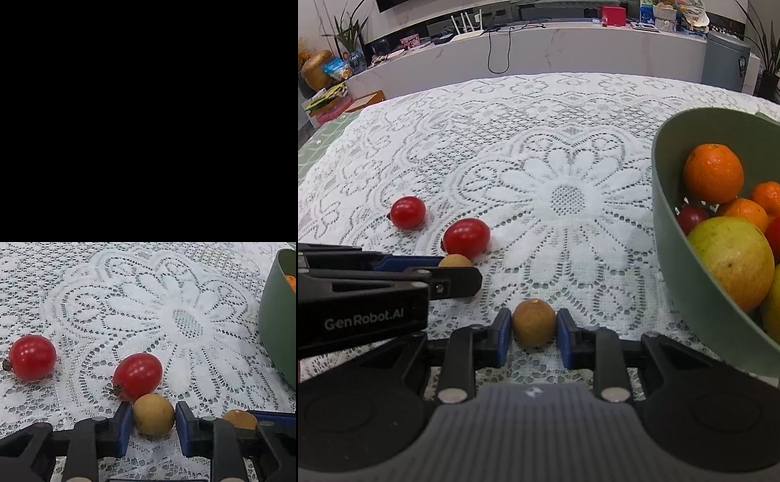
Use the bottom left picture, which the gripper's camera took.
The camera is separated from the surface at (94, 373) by 18.7cm.
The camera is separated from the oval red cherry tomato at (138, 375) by 16.8cm.
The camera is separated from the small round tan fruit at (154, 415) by 14.6cm.
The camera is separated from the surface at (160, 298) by 25.4cm.
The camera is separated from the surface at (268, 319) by 22.7cm.
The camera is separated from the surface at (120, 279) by 25.8cm.
